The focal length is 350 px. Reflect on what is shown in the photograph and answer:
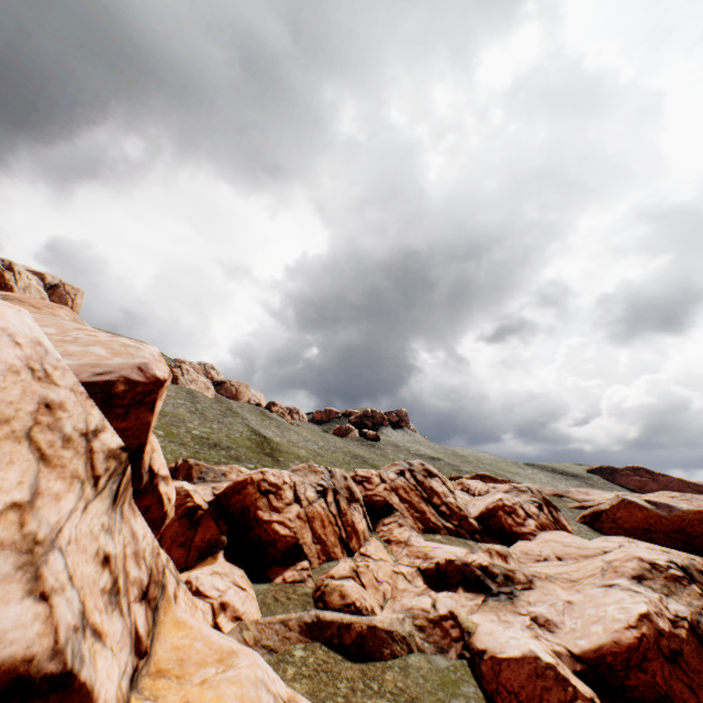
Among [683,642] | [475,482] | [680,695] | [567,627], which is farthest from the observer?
[475,482]

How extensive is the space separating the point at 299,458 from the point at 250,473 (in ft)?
98.0

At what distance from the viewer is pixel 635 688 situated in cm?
1714

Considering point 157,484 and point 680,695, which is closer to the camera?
point 157,484

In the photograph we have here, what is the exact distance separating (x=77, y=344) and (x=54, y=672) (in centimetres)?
1011

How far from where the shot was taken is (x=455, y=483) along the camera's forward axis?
57.7m

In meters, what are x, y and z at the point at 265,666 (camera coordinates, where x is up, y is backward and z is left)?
(-9.16, -10.23, 2.51)

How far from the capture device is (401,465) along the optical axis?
47.5 m

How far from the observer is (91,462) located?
7617 millimetres

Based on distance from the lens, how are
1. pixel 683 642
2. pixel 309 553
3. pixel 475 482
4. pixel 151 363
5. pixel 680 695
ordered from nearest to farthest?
pixel 151 363 → pixel 680 695 → pixel 683 642 → pixel 309 553 → pixel 475 482

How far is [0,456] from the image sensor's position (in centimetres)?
575

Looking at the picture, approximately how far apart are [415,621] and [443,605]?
2263mm

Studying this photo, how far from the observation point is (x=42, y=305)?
17.9 meters

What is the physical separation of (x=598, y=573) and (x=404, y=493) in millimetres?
20490

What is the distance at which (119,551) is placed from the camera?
8.59m

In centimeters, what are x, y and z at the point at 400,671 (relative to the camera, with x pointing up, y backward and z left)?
(-1688, -1853, -258)

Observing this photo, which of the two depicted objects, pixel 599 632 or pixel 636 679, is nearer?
pixel 636 679

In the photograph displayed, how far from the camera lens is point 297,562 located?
87.4 feet

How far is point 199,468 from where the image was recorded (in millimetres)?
37281

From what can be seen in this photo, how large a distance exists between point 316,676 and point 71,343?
1899cm

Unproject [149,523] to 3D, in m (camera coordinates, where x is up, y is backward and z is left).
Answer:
(-7.00, -14.31, 8.21)

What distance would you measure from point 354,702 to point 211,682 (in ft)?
37.3

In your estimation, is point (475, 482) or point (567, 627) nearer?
point (567, 627)
